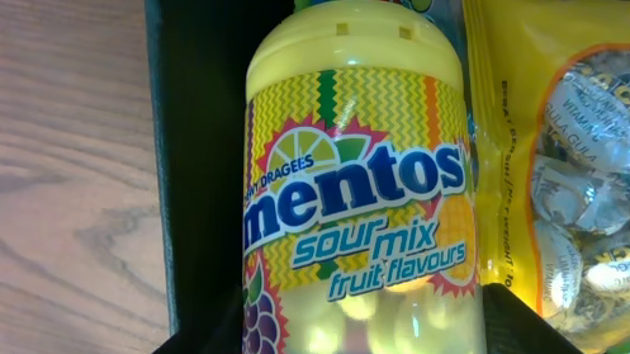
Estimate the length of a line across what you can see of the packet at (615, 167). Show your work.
True size ≈ 8.1 cm
Endpoints: (615, 1), (615, 343)
Apparent size = 343 - 1 = 342 px
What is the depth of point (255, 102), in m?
0.088
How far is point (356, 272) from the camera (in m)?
0.070
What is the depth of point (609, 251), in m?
0.092
